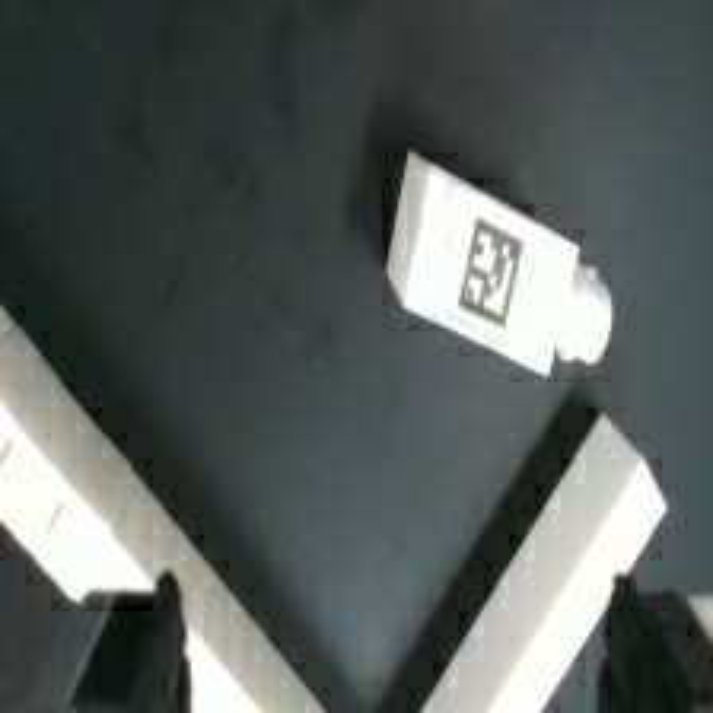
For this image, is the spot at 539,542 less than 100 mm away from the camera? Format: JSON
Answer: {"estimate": false}
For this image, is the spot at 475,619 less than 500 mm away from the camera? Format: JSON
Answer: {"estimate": true}
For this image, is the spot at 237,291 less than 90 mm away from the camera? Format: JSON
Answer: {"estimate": false}
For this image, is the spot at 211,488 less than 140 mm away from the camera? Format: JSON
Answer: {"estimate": false}
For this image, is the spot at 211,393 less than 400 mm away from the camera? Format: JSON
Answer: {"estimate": true}
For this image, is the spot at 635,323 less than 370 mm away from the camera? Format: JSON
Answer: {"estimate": true}
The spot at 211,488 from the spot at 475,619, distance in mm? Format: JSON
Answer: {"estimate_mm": 132}
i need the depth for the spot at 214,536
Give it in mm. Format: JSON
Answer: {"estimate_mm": 219}
